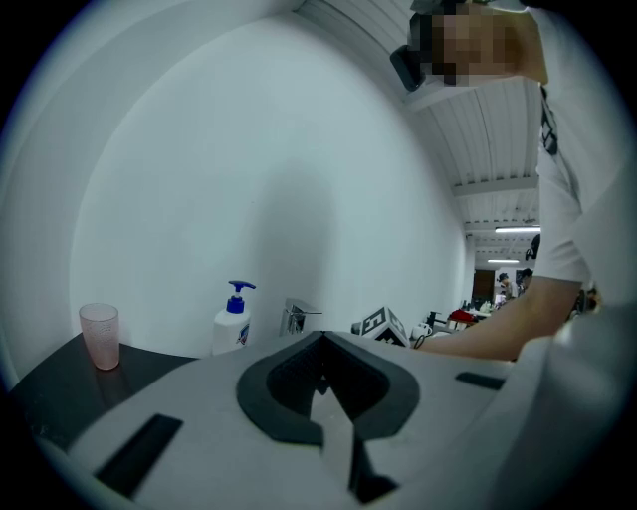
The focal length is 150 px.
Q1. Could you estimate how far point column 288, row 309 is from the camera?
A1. That's 12.7 in.

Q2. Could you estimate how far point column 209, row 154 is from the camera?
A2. That's 10.4 in.

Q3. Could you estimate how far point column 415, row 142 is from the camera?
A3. That's 37.5 in.

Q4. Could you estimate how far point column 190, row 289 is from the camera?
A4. That's 10.2 in.

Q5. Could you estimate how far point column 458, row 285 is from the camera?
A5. That's 82.3 in.

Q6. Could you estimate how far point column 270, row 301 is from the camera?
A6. That's 14.3 in.

